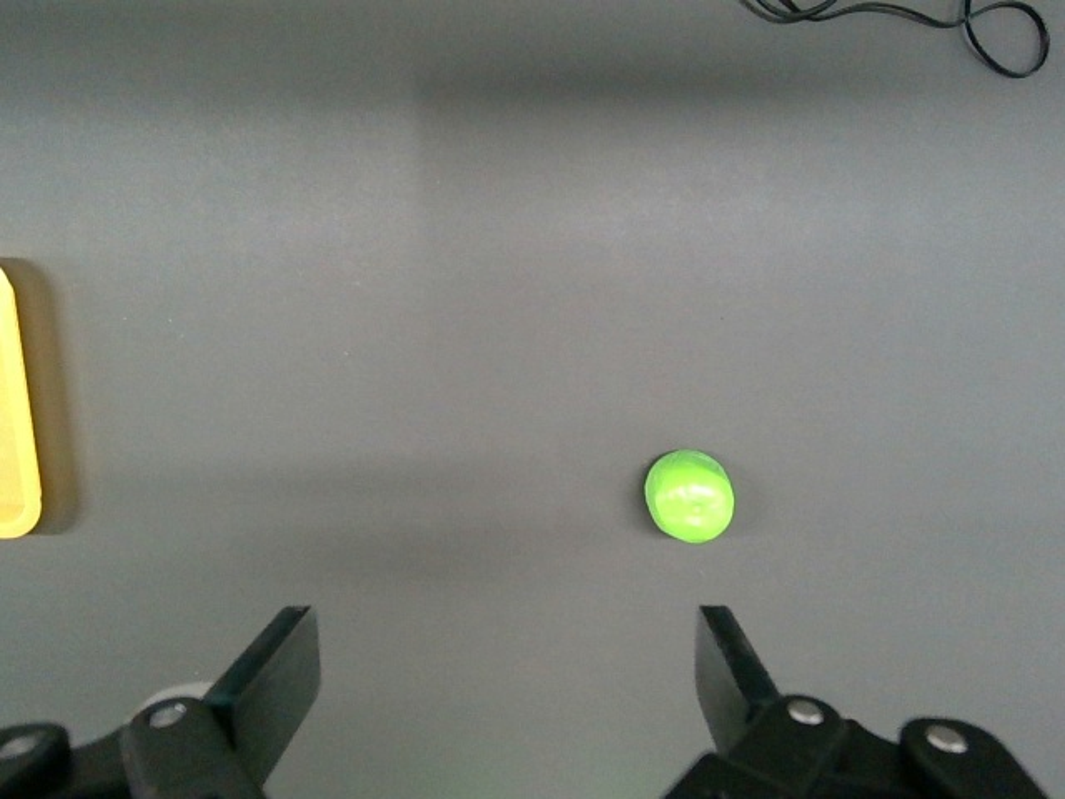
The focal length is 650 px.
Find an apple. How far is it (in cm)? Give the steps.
Location: (689, 496)
Opposite edges: (688, 450), (688, 543)
Span in the image = 543 - 450 = 93 px
Real span ~ 8.1 cm
Distance = focal length * real span / span in the image = 650 * 8.1 / 93 = 56.6 cm
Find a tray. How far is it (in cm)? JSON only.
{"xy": [19, 410], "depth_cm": 58.3}
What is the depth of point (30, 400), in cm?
60.7
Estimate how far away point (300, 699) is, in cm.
14.1
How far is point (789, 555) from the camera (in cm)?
61.0
